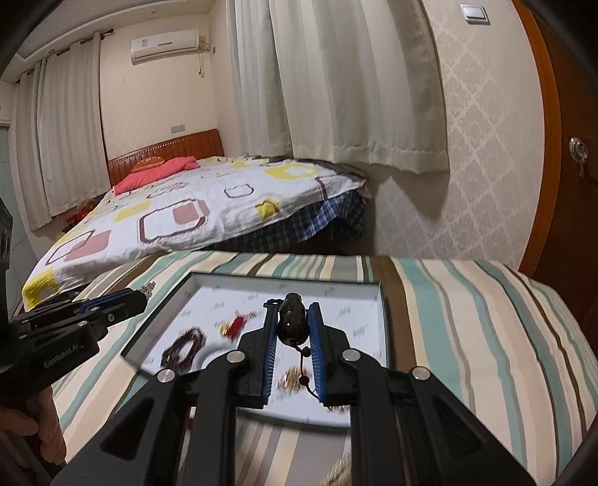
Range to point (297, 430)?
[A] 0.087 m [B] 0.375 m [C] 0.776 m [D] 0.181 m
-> [D]
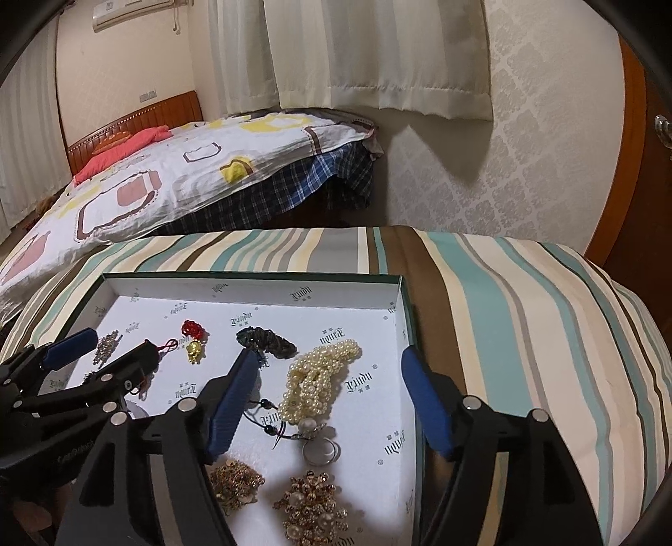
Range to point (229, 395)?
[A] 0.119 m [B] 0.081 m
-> [B]
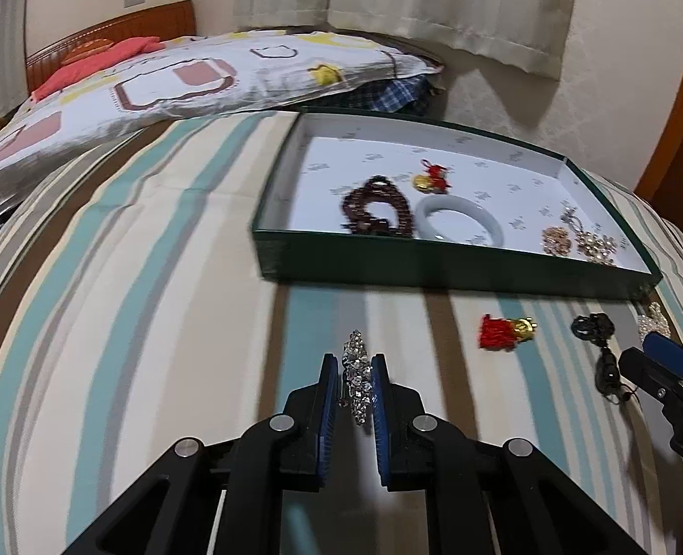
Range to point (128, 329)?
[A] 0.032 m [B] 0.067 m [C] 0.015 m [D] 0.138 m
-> [D]
